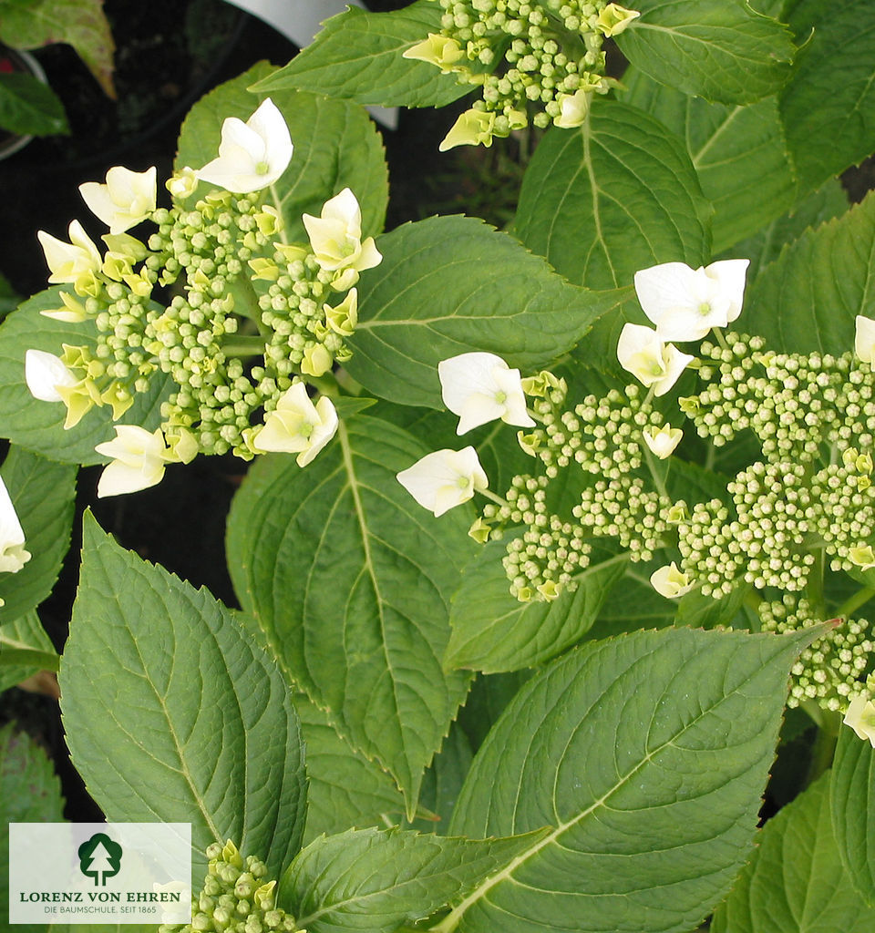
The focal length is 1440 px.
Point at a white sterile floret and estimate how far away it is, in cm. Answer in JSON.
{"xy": [691, 297], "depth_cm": 39.2}
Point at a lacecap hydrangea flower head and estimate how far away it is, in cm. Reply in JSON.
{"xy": [204, 308], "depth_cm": 39.2}
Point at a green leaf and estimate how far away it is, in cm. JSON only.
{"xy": [355, 591], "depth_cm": 44.5}
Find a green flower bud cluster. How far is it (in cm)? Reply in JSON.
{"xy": [213, 320], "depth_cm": 39.4}
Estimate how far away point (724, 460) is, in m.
0.500
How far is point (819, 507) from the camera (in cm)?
38.5
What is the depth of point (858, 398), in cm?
38.5
